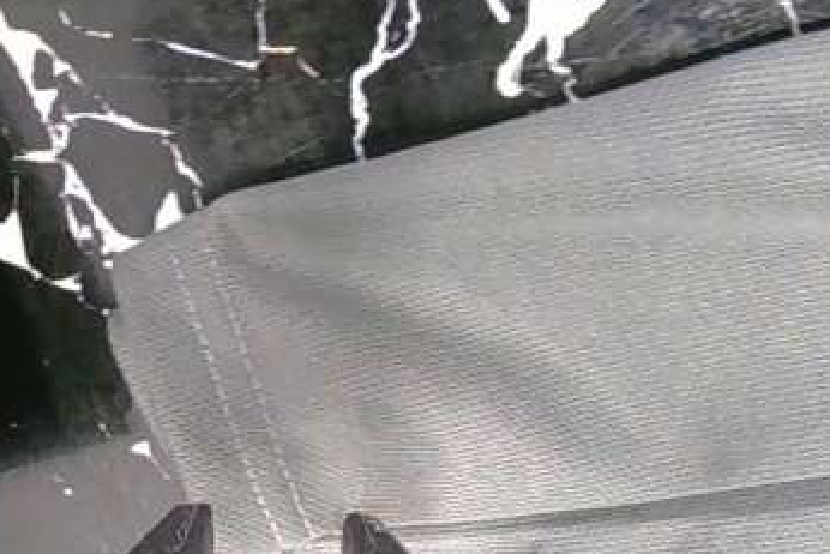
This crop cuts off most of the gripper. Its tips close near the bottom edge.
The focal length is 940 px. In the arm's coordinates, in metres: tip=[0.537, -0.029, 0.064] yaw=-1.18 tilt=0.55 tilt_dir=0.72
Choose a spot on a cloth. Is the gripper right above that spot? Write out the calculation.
Cloth: at (677, 356)
Going straight down, the gripper lands at: (303, 477)
Error right in the image ≈ 0.065 m
Error up in the image ≈ 0.023 m
Image right, in the arm's axes = (cos(yaw), sin(yaw)) = (cos(-1.18), sin(-1.18)) = (0.381, -0.925)
Image up, in the arm's axes = (-sin(yaw), cos(yaw)) = (0.925, 0.381)
Move = error right × image right + error up × image up = 0.065 × (0.381, -0.925) + 0.023 × (0.925, 0.381) = (0.046, -0.051) m
Goal = tip + move = (0.537, -0.029) + (0.046, -0.051) = (0.583, -0.080) m
Length of the move = √(0.046² + (-0.051)²) = 0.069 m
Lined up (within 0.02 m)? 0.069 ≥ 0.02, so no
